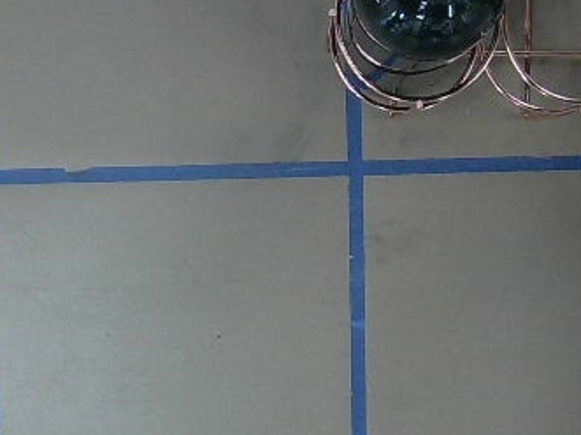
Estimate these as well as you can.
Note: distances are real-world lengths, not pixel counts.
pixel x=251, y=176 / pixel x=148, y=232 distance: 8 cm
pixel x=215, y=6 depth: 53 cm
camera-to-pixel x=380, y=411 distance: 54 cm
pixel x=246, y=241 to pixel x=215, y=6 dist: 15 cm
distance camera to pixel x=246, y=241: 54 cm
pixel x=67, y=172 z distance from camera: 54 cm
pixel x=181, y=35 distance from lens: 53 cm
